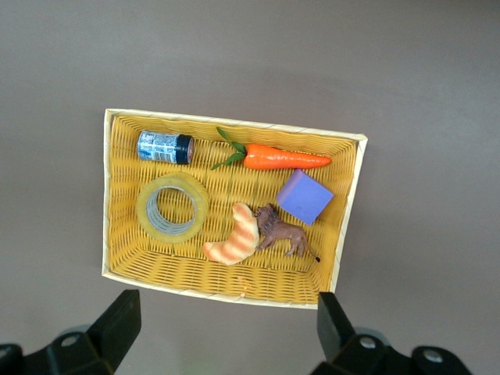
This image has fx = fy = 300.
1. What translation, sideways and vertical only, points the jaws at the carrot at (259, 156), in m? Format: JSON Positive means right and down.
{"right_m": 0.026, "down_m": -0.073}
2. The brown basket at (269, 279), left of the hand or right of it? Format: JSON
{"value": "right"}
3. Please say if the tape at (162, 230) is on the left or right of the tool. Format: JSON
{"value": "left"}
4. How deep is the tape at (162, 230) relative to the fingertips, in the gripper's pointing direction, in m? Format: JSON
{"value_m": 0.333}
5. The brown basket at (269, 279) — how far ahead of the fingertips along the approach axis, in m? Format: JSON
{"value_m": 0.355}
